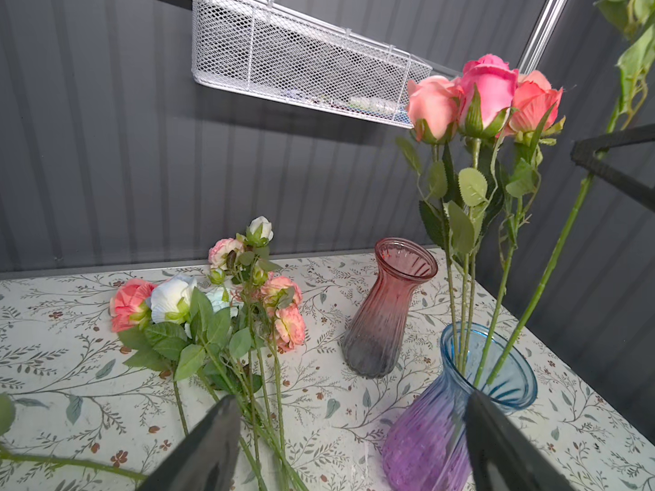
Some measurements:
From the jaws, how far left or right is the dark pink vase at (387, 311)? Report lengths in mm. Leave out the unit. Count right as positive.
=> 58
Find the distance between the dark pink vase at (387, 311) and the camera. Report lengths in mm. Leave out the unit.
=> 468
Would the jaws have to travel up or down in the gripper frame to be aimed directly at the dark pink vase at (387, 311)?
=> down
